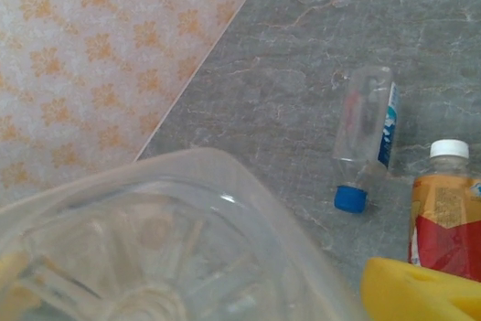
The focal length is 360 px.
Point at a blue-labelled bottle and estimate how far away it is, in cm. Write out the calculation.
Pixel: (364, 142)
Endpoints: (351, 212), (377, 66)
Size in pixels = sqrt((377 - 351)**2 + (212 - 66)**2) = 148 px
Real size ~ 16.9 cm
Depth = focal length * real size / size in pixels = 360 * 16.9 / 148 = 41.1 cm
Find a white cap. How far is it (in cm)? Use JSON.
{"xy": [451, 147], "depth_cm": 32.8}
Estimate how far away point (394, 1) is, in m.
0.474
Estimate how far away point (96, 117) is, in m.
0.699
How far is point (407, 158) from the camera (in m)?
0.388
